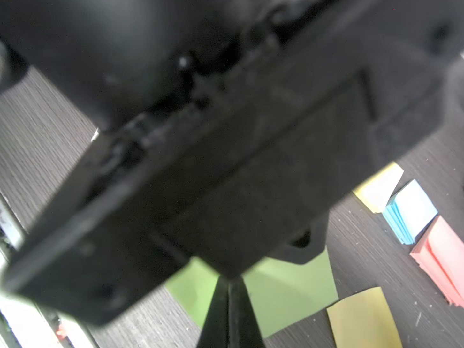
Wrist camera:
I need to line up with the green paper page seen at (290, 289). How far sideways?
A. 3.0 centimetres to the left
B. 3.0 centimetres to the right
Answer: B. 3.0 centimetres to the right
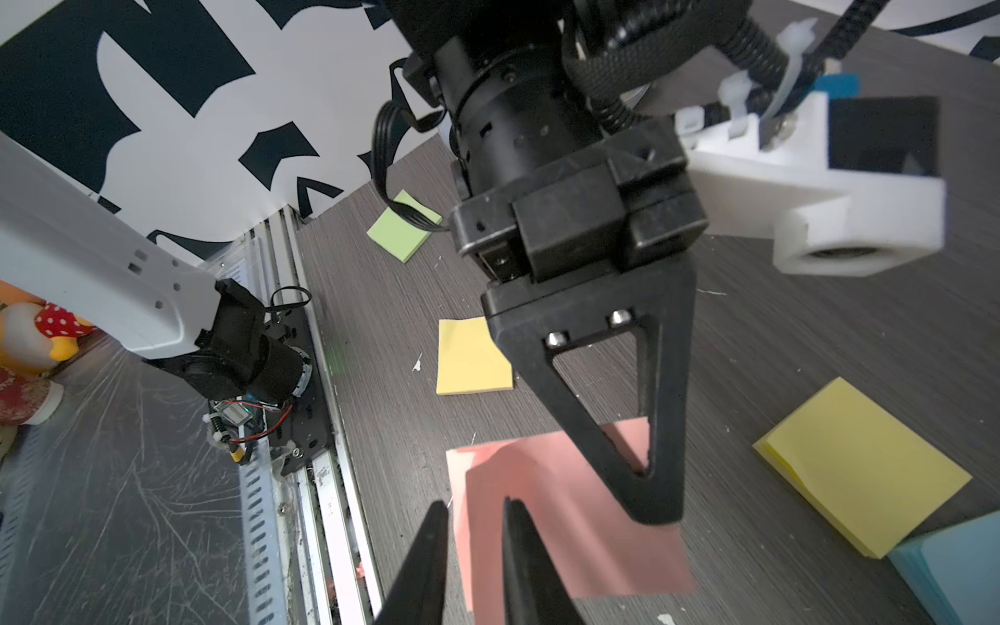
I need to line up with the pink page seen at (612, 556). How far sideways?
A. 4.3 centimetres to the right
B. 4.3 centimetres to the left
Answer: A. 4.3 centimetres to the right
